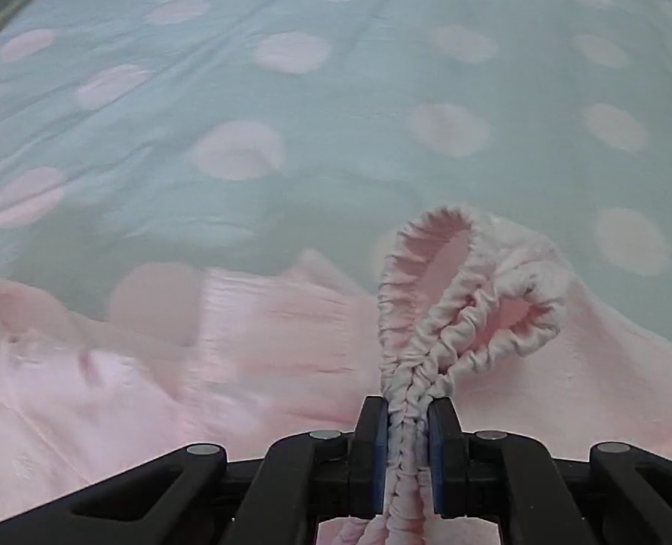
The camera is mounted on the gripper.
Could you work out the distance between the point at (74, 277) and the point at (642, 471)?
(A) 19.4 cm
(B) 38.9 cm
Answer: B
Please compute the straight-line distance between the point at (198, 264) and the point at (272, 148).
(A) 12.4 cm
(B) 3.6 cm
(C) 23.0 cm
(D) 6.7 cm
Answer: A
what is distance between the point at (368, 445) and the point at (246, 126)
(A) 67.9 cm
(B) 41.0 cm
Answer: B
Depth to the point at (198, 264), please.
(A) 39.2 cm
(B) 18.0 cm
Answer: A
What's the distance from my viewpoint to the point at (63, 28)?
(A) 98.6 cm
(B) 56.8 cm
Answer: B
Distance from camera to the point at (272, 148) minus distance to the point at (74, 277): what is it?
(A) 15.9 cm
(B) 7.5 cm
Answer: B
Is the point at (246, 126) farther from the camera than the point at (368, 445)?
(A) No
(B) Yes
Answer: B
